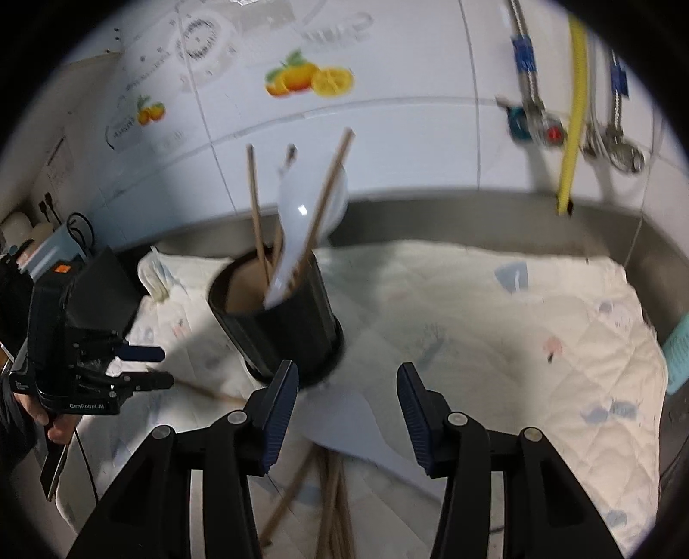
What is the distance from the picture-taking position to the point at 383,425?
20.9cm

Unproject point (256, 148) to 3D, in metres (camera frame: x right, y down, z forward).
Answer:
(-0.111, -0.186, 0.279)

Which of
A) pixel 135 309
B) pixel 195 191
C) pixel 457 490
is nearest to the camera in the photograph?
pixel 457 490

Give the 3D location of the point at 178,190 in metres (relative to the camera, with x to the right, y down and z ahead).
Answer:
(-0.262, -0.167, 0.329)

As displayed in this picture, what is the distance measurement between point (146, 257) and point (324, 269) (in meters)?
0.328

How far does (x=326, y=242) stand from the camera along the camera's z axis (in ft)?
1.089

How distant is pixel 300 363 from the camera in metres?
0.234

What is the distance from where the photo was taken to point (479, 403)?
20.1cm

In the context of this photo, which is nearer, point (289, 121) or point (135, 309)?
point (289, 121)

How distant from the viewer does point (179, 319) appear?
0.365 meters

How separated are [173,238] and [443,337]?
1.396ft

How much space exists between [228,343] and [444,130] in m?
0.363

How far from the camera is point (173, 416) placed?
23.9 cm

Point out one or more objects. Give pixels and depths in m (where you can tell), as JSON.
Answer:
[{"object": "yellow hose", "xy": [578, 106]}, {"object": "black holder", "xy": [275, 327], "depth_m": 0.195}, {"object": "white spoon", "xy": [309, 207], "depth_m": 0.213}, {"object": "white quilted cloth", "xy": [538, 322], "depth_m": 0.240}]

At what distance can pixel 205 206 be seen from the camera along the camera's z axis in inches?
13.63

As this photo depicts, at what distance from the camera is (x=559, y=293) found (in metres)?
0.254

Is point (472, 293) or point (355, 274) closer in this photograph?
point (472, 293)

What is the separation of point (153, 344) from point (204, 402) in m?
0.174
